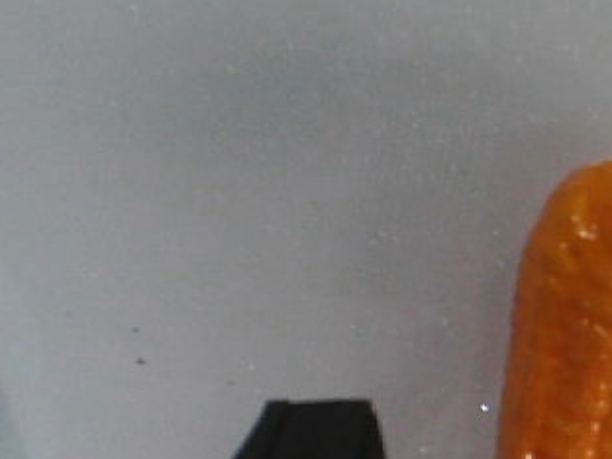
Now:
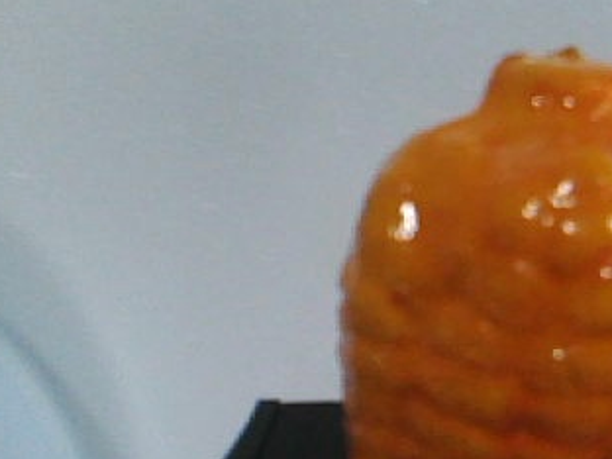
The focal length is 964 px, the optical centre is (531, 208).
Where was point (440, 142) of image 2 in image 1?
moved
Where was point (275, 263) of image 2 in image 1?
[58, 74]
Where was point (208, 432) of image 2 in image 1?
[26, 269]
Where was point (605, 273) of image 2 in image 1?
moved
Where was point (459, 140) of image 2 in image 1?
moved
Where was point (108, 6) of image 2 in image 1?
out of view
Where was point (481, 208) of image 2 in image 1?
moved
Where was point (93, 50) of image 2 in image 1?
out of view
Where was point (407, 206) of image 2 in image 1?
moved
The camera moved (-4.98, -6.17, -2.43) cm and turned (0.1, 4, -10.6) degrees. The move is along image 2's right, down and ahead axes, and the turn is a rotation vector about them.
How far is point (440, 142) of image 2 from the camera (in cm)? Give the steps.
Match in image 1: it moved, so can't triangulate
Depth by eye ~ 9.2 cm
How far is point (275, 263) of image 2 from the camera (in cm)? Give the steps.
Match in image 1: (58, 74)
Lens distortion: small
Without the rotation = (58, 74) rotated by (-0.1, -4, 10.6) degrees = (6, -23)
Disparity in y = -23 - 263 = -286 px
Pixels from centre = -23 - 208 = -231 px
Depth = (focal length * move down - pixels from centre * move ahead) / disparity = (964 * (-6.17) - (-231) * (-2.43)) / (-286) = (-5947.88 - 561.33) / (-286) = -6509.21 / (-286) = 22.8 cm
